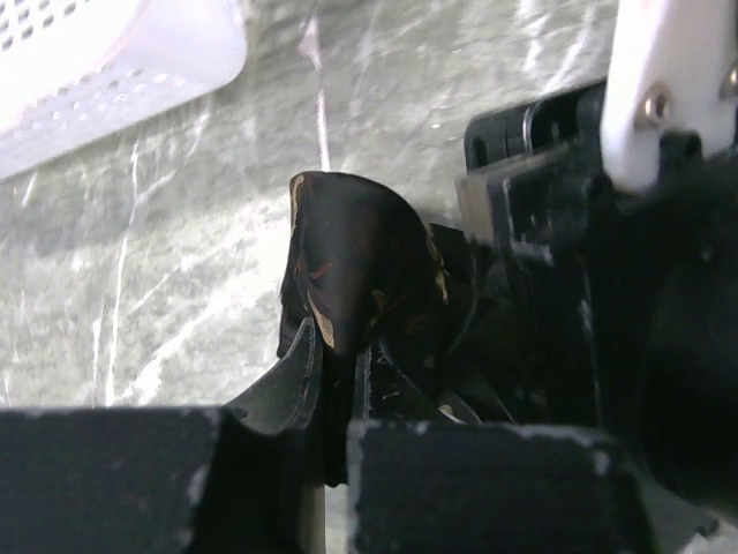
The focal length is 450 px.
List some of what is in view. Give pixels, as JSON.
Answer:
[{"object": "speckled tie", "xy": [358, 260]}]

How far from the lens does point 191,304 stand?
23.3cm

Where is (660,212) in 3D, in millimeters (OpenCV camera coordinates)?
(47, -11, 71)

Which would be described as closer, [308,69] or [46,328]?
[308,69]

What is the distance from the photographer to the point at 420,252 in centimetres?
13.9

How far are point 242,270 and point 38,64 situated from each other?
121mm

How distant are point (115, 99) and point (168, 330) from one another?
0.115 m

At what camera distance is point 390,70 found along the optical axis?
0.642ft

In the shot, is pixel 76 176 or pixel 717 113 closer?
pixel 717 113

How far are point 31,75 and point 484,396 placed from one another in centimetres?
16.2

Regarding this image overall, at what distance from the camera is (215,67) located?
0.189m

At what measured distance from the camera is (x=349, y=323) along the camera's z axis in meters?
0.115

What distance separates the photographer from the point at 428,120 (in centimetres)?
19.2

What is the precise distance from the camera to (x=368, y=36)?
198 millimetres

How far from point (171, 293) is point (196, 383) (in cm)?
4.9

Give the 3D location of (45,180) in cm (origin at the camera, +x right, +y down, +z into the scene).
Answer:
(-18.6, -5.7, 25.8)

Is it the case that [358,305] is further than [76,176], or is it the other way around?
[76,176]

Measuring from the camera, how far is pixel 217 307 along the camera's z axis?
0.228m
